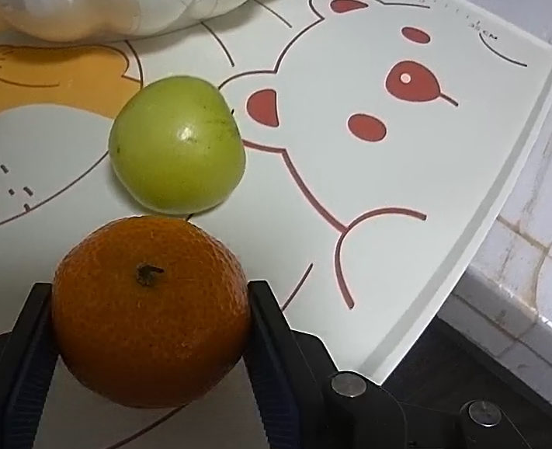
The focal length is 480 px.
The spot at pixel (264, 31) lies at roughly 27.0 cm from the camera.
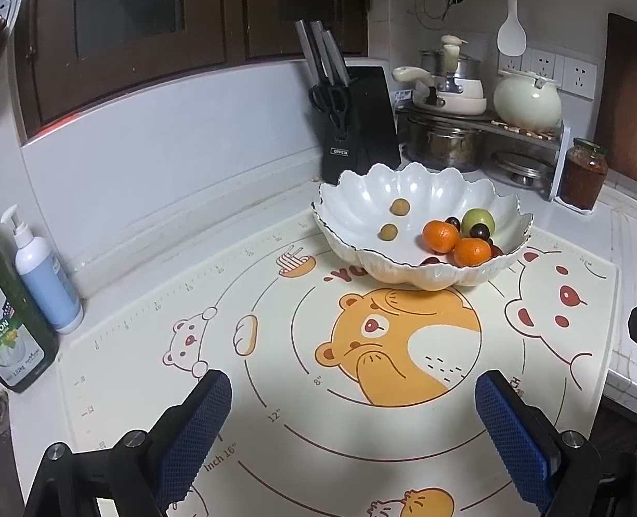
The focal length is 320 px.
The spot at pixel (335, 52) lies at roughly 42.7 cm from the camera.
